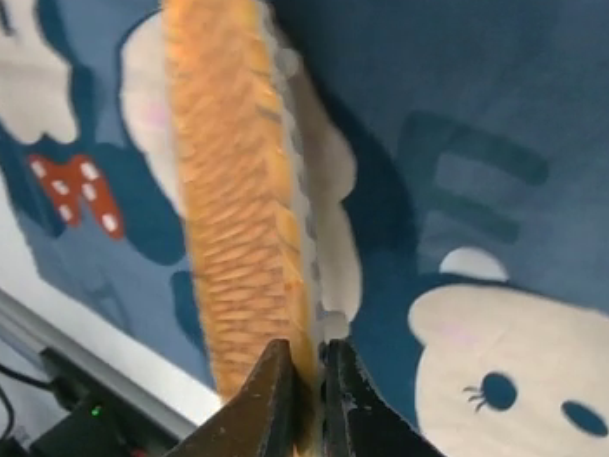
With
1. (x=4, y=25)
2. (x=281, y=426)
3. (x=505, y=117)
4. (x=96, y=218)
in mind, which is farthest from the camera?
(x=96, y=218)

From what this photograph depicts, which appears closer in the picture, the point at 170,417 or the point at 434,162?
the point at 434,162

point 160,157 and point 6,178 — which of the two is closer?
point 160,157

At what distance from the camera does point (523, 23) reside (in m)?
0.159

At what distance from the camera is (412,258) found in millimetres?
226

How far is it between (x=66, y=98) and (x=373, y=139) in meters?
0.188

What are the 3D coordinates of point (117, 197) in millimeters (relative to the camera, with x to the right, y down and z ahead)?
(-96, -16, 353)

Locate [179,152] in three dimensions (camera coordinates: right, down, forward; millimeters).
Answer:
(-45, -28, 251)

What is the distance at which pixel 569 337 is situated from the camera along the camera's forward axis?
19.7cm

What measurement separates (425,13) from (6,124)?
0.307 metres

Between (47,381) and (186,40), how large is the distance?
517 millimetres

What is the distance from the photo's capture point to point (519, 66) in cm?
16.5

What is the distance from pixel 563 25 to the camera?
0.153m

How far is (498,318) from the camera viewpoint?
213 mm

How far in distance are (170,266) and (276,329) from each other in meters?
0.165

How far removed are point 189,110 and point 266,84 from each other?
10.4cm

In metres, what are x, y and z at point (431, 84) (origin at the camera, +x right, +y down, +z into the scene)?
(0.035, -0.039, 0.186)

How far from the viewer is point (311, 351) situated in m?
0.129

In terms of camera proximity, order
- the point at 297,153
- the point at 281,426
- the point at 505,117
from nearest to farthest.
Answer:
1. the point at 281,426
2. the point at 297,153
3. the point at 505,117

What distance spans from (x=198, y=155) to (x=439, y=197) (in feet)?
0.280

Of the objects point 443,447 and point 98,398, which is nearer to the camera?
point 443,447

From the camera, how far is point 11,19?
331 mm

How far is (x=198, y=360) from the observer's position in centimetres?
39.5
